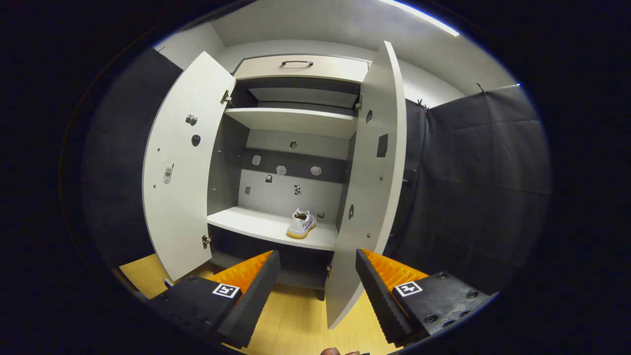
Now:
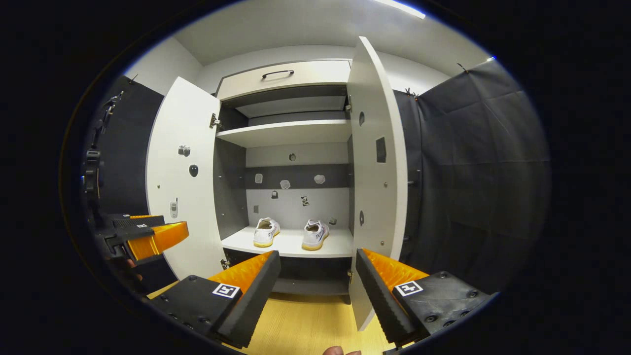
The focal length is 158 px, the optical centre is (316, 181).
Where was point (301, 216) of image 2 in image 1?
[291, 204]
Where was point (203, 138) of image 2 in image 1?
[212, 111]
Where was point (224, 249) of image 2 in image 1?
[208, 225]
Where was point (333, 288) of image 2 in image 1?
[309, 281]
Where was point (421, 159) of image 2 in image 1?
[418, 170]
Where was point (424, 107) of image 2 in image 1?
[431, 121]
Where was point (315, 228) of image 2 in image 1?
[303, 216]
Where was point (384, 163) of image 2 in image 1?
[383, 158]
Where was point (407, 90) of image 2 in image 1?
[419, 102]
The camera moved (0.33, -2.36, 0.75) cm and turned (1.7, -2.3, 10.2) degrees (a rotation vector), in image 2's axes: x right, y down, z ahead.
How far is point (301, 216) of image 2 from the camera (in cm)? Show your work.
Match in image 1: (291, 204)
Lens distortion: small
Corrected for the turn = (291, 204) rotated by (-1.7, 2.3, -10.2) degrees = (302, 212)
Disparity in y = 212 − 216 = -4 px, too small to triangulate
Depth ≈ 73.0 cm
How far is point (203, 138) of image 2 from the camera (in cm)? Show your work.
Match in image 1: (212, 111)
Lens distortion: too large to triangulate
Depth ≈ 38.3 cm
